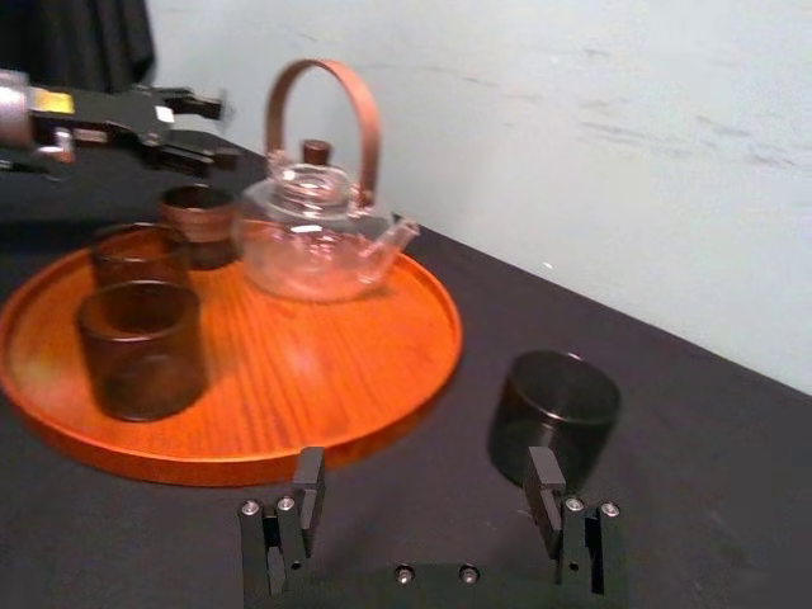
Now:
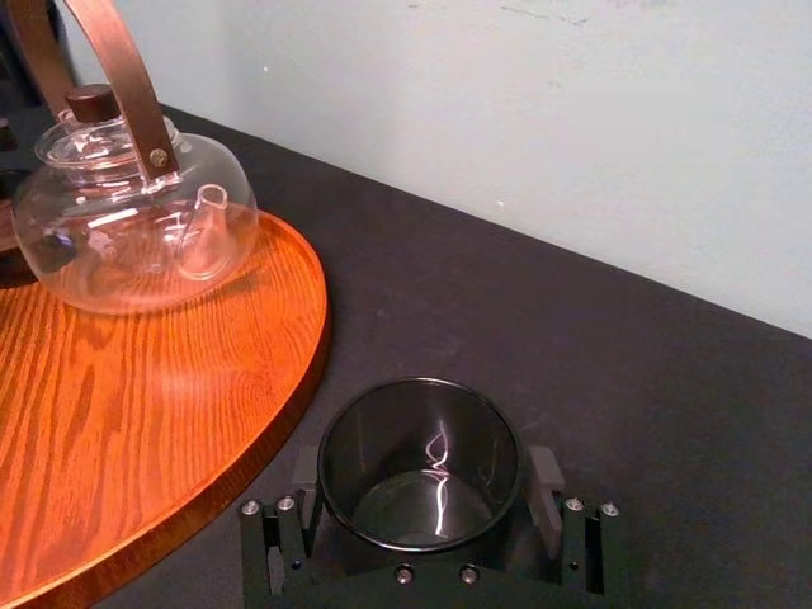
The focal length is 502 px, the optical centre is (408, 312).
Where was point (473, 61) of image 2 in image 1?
[548, 166]
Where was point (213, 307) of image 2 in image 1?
[365, 304]
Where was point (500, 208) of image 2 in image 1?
[548, 268]
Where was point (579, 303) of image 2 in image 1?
[613, 334]
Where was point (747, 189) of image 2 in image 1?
[724, 272]
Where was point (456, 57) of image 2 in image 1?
[535, 162]
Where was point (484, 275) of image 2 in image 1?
[545, 310]
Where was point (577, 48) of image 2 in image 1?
[625, 171]
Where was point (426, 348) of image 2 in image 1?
[521, 348]
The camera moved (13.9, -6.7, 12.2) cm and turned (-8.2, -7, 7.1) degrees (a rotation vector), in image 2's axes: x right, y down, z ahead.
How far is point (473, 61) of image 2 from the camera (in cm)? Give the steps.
In image 1: (548, 166)
Lens distortion: small
Without the rotation = (548, 166) rotated by (8.2, 7, -7.1) degrees = (601, 54)
Parallax in x = 601 - 473 = 128 px
Pixels from centre = 601 - 408 = 193 px
Depth = (focal length * move right - pixels from centre * move ahead) / parallax = (502 * 13.9 - 193 * 12.2) / 128 = (6977.8 - 2354.6) / 128 = 4623.2 / 128 = 36.1 cm
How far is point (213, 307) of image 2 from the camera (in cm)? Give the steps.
In image 1: (365, 304)
Lens distortion: small
Without the rotation = (365, 304) rotated by (8.2, 7, -7.1) degrees = (421, 233)
Parallax in x = 421 - 213 = 208 px
Pixels from centre = 421 - 408 = 13 px
Depth = (focal length * move right - pixels from centre * move ahead) / parallax = (502 * 13.9 - 13 * 12.2) / 208 = (6977.8 - 158.6) / 208 = 6819.2 / 208 = 32.8 cm
